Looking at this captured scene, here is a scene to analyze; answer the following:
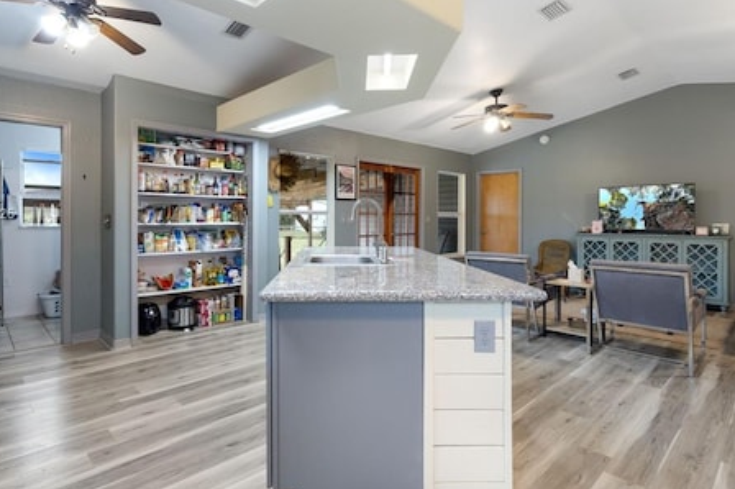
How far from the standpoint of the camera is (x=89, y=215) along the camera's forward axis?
3809mm

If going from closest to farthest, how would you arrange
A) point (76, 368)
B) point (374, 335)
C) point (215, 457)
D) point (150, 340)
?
point (374, 335) → point (215, 457) → point (76, 368) → point (150, 340)

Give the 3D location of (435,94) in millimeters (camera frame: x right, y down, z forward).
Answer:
(807, -1857, 5074)

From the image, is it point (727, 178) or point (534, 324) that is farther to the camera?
point (727, 178)

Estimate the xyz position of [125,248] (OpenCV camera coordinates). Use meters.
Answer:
(-2.26, 0.03, 3.68)

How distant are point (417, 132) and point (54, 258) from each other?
5.32 m

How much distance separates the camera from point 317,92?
317 cm

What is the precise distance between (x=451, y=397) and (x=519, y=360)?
7.17 ft

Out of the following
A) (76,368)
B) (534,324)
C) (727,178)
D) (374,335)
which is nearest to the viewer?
(374,335)

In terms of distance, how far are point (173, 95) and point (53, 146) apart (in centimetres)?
208

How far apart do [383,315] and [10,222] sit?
5096 mm

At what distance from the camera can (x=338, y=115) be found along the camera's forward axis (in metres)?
3.81

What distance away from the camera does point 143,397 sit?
9.00 feet

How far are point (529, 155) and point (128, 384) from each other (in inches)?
278

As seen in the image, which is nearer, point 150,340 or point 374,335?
point 374,335

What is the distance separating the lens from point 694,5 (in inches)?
149

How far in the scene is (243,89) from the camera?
414 cm

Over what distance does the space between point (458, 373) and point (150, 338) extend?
331cm

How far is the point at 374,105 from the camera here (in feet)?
11.8

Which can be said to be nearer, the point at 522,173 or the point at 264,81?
the point at 264,81

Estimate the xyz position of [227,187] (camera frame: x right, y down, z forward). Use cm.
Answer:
(-160, -65, 454)

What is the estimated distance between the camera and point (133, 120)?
362cm

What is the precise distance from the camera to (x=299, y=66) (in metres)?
3.87
